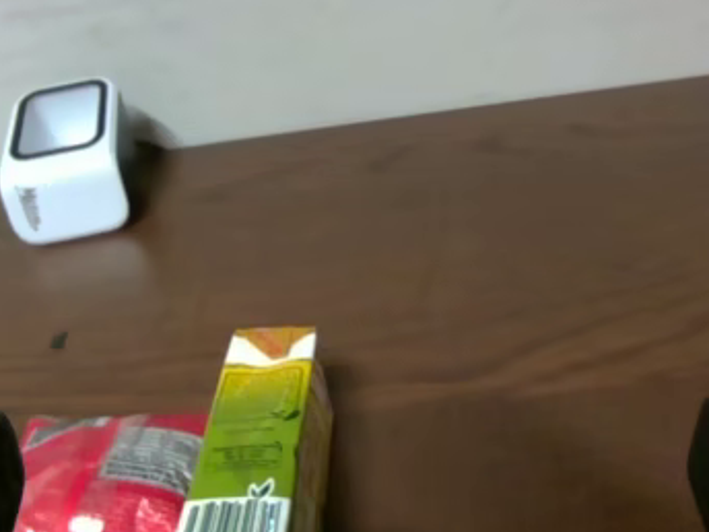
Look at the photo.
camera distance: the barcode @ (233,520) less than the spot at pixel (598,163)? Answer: yes
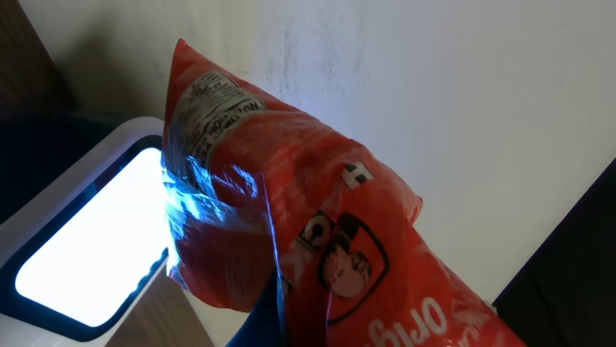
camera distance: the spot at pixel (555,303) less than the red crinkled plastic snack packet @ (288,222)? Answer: no
